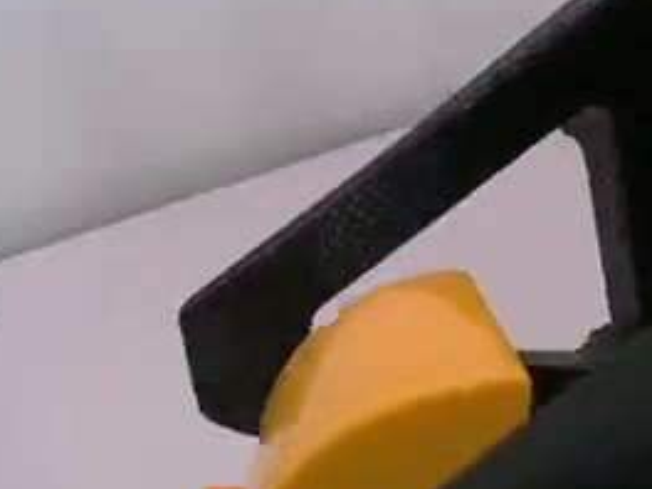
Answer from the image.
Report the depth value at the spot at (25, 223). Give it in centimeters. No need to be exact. about 46 centimeters
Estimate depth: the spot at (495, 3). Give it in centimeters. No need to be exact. about 58 centimeters
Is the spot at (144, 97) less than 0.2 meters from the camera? no
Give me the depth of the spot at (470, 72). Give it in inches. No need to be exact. about 24 inches
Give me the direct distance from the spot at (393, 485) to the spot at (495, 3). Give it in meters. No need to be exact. about 0.56 meters
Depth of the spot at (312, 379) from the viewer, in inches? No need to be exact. about 3 inches
